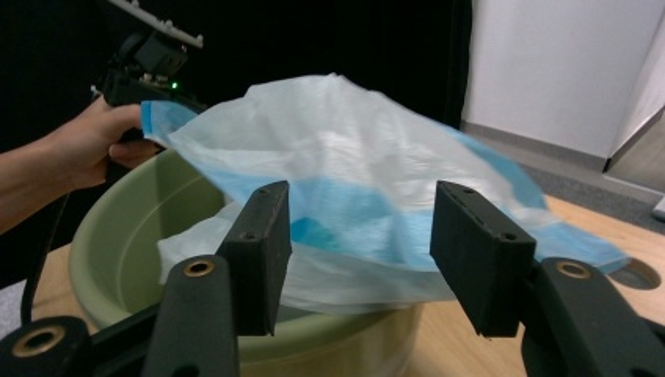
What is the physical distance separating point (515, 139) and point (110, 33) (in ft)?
5.914

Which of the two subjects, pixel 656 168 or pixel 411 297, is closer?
pixel 411 297

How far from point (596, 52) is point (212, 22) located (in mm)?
1514

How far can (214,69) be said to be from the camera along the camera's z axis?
1189 millimetres

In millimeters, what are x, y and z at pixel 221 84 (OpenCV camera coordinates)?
(-395, -374, 1226)

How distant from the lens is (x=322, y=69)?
1480 mm

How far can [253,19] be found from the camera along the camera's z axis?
1.207 m

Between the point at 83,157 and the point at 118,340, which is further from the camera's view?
the point at 83,157

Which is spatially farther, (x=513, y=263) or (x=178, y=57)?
(x=178, y=57)

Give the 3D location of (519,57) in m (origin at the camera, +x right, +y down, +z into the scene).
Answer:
(0.890, -0.617, 1.602)

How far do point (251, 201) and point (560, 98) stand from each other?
1.871m

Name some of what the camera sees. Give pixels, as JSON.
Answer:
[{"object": "bag", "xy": [337, 148]}]

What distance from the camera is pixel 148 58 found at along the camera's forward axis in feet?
0.994

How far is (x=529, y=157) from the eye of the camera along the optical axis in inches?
67.82

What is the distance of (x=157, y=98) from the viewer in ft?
0.999

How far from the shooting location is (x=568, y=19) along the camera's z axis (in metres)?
1.409

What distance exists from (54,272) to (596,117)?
1.924 m

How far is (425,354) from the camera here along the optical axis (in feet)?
1.009
